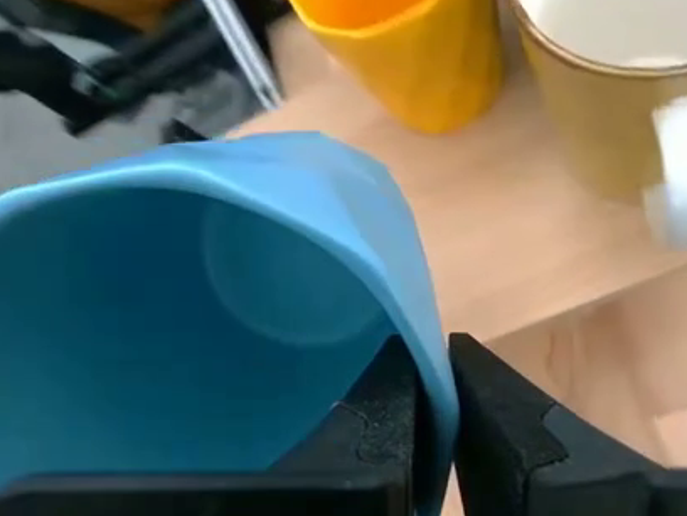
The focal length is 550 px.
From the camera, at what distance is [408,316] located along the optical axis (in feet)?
0.259

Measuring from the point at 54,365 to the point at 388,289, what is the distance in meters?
0.084

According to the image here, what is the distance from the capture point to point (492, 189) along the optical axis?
283 mm

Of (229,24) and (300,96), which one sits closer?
(300,96)

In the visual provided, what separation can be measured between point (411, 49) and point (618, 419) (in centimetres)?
27.8

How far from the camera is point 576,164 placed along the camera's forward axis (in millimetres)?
236

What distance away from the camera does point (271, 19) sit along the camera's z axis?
23.43 inches

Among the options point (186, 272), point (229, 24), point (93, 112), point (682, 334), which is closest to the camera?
point (186, 272)

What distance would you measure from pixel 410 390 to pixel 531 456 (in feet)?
0.071

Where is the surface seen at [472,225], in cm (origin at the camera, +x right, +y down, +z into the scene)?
(6.8, -1.7, 28.2)

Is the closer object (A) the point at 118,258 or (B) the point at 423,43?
(A) the point at 118,258

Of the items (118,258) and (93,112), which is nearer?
(118,258)

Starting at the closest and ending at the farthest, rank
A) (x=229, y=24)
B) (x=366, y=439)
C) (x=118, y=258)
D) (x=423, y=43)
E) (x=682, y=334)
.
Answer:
(x=366, y=439)
(x=118, y=258)
(x=423, y=43)
(x=682, y=334)
(x=229, y=24)

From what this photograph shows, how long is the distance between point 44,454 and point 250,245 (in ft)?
0.235

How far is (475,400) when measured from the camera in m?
0.078

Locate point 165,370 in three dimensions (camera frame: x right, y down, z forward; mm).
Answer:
(-46, 29, 144)

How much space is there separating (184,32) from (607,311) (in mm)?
545

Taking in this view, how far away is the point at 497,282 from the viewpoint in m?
0.266

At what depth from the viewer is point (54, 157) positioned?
2220mm

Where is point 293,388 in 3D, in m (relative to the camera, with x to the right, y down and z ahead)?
(-0.014, 0.037, 0.155)

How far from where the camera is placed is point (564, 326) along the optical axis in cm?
38.2

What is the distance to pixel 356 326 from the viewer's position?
0.160 metres

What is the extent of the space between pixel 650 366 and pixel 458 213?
0.185 meters
